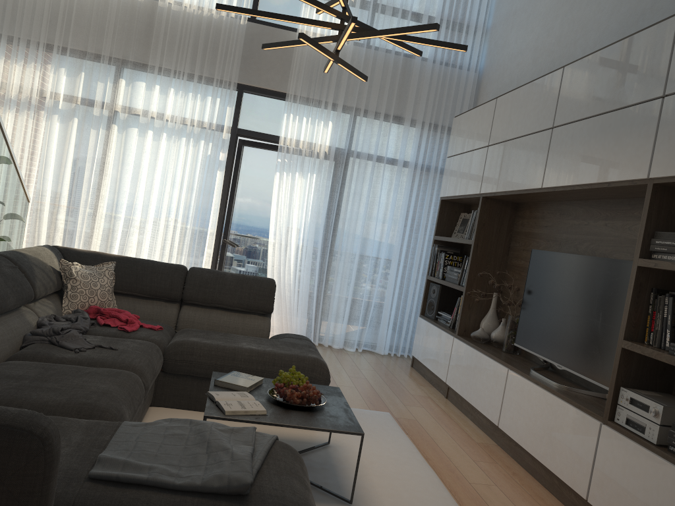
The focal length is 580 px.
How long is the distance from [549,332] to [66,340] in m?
2.83

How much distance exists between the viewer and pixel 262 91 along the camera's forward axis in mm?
5926

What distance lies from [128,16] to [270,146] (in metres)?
1.81

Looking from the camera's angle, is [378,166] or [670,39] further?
[378,166]

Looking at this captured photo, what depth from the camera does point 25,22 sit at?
5308mm

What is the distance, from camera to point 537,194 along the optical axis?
12.8 feet

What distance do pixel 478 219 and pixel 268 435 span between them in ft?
10.2

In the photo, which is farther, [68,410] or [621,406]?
[621,406]

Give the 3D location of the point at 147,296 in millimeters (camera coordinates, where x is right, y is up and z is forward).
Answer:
(-1311, -299, 4044)

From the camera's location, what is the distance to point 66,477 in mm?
1595

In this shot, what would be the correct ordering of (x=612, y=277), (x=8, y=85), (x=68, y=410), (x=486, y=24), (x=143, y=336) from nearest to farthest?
1. (x=68, y=410)
2. (x=612, y=277)
3. (x=143, y=336)
4. (x=8, y=85)
5. (x=486, y=24)

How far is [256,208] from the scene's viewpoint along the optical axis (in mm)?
6203

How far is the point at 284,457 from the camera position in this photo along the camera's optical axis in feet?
6.54

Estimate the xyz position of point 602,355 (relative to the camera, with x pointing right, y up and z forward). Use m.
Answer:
(1.44, -0.56, 3.18)

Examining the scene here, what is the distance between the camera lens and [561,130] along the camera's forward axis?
3.62m

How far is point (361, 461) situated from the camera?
3116mm

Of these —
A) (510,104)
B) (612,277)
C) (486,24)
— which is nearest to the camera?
(612,277)

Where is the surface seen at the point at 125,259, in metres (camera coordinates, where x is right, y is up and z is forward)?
(-1.51, -0.05, 4.15)

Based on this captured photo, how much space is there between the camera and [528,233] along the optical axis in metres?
4.52

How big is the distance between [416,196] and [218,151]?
208cm

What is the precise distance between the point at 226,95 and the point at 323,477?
13.1 ft

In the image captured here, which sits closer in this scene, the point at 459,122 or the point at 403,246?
the point at 459,122

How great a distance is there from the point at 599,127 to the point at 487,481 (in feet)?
6.66
